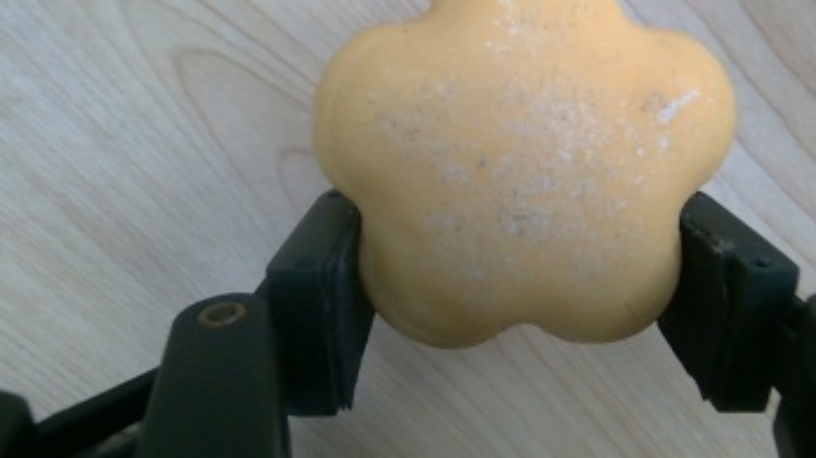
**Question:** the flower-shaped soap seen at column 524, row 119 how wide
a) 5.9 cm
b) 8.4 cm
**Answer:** a

